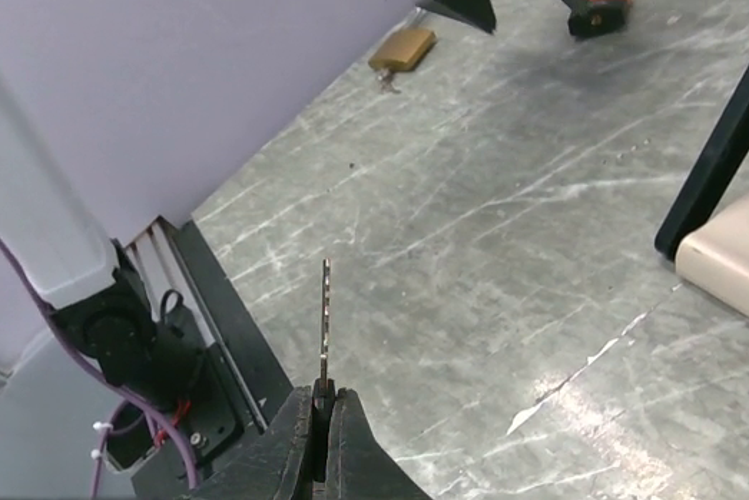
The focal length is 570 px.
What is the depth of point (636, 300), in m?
0.35
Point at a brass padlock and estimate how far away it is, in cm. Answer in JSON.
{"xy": [404, 49], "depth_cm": 62.1}
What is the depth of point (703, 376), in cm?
30.6
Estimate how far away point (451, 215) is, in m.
0.47
